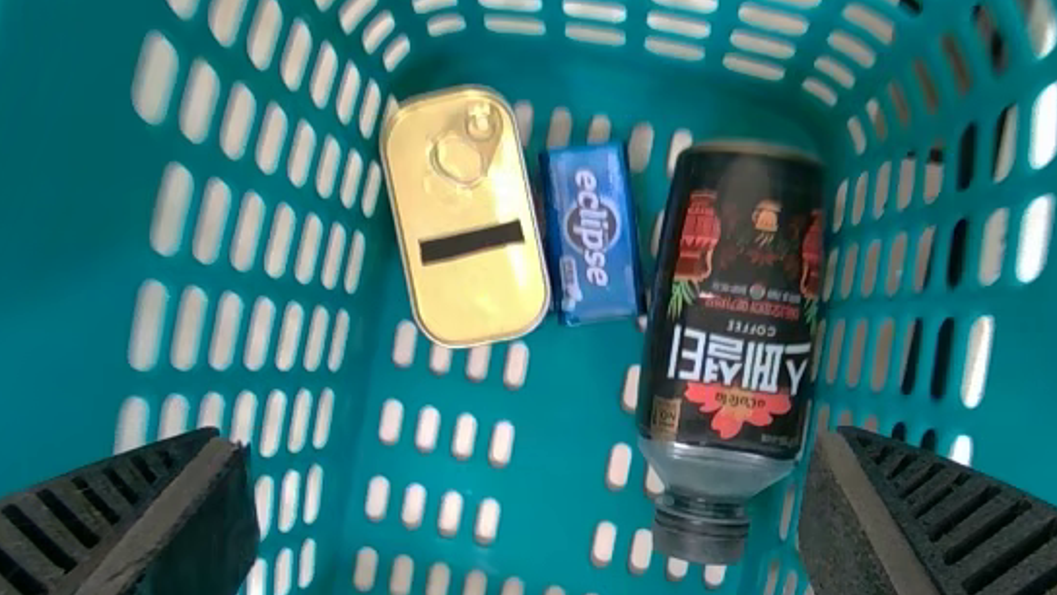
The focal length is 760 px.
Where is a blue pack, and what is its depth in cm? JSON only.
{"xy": [595, 232], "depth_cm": 32.8}
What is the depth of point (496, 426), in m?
0.357
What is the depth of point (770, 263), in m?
0.284
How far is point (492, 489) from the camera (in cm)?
35.8
